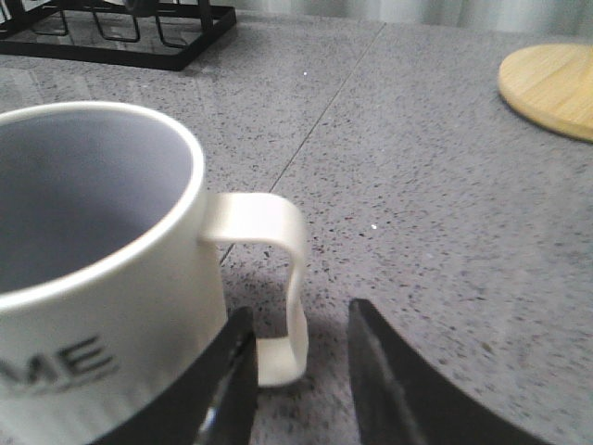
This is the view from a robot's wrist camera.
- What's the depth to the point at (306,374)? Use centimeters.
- Close to 17.4 cm.
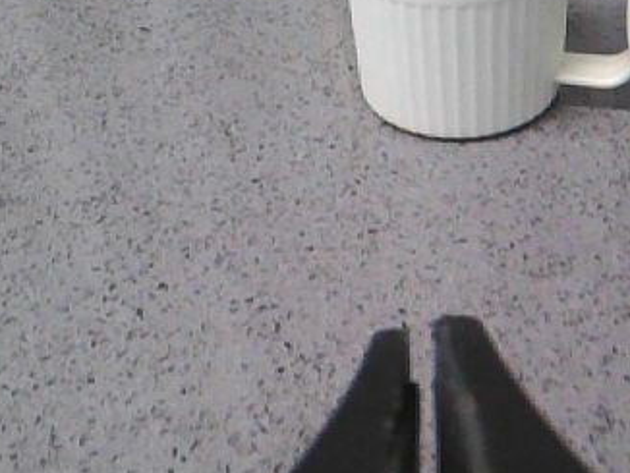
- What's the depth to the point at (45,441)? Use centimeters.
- Close to 25.9 cm.
